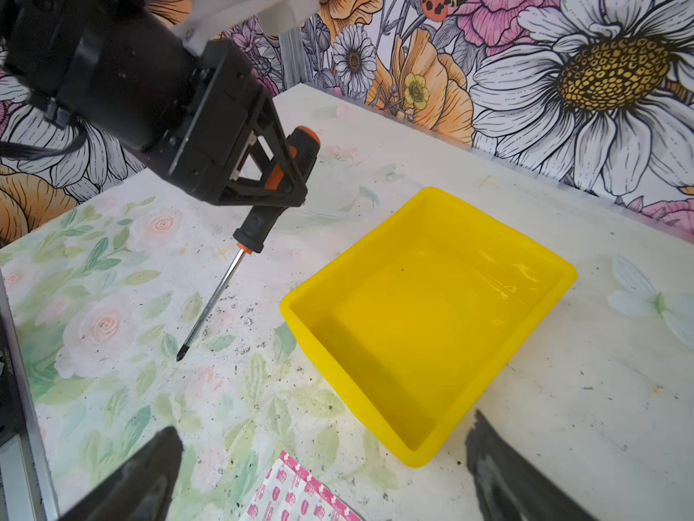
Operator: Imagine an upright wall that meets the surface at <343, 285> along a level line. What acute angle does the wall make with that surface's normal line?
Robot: 89 deg
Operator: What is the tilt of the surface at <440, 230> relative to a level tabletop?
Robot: 88 deg
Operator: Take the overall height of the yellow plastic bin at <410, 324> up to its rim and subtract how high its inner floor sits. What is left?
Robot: 2.9 inches
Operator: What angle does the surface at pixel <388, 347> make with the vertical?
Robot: 89 deg
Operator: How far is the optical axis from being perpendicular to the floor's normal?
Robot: 52 deg
